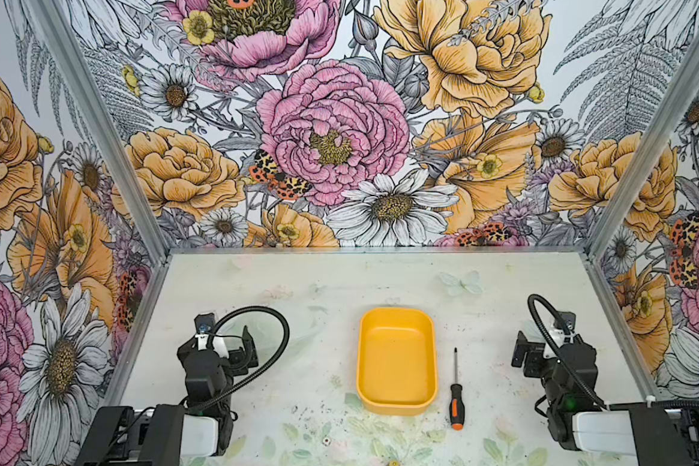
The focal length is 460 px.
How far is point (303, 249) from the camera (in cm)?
128.7
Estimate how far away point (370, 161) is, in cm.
107.2
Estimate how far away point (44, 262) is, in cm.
82.0
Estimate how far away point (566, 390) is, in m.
0.749
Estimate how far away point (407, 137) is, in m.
1.028
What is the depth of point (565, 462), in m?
0.873
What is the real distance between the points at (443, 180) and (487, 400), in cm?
53.0
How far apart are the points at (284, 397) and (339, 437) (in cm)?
14.5
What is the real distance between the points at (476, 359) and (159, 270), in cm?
87.4
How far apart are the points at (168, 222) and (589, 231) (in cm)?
113.6
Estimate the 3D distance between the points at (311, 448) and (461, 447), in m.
0.295
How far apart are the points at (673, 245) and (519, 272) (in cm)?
34.5
